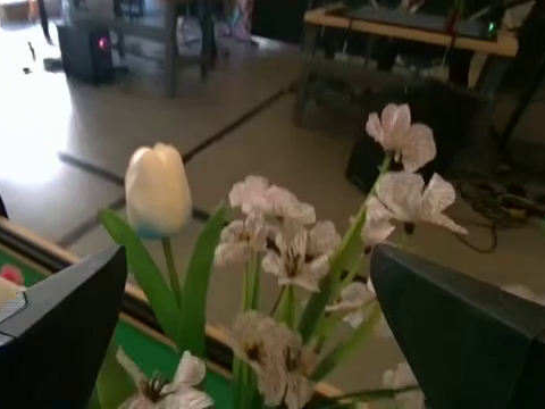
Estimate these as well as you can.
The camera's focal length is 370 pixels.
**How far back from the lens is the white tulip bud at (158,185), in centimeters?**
17.3 cm

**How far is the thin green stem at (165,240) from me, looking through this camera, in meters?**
0.182 m

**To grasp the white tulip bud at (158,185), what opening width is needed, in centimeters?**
3.0 cm

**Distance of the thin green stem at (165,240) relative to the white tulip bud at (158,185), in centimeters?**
2.8 cm

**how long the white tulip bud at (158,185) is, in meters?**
0.044 m

